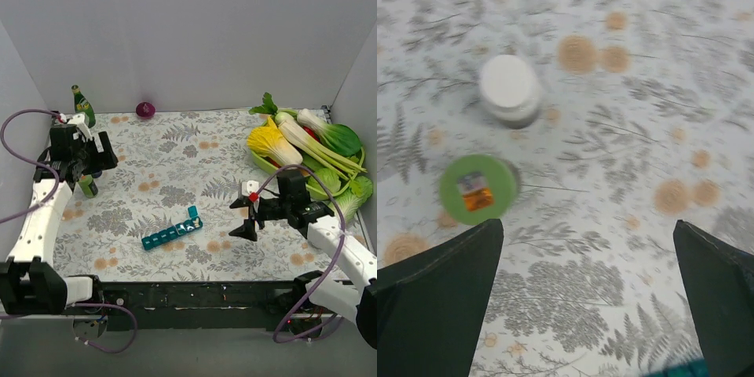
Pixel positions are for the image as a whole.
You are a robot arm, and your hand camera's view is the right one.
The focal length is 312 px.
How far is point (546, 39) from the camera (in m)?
0.306
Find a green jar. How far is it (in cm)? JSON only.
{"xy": [477, 189], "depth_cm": 20.9}
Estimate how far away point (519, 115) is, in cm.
24.7
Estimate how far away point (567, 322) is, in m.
0.334
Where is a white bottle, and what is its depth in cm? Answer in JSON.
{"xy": [511, 87], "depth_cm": 22.3}
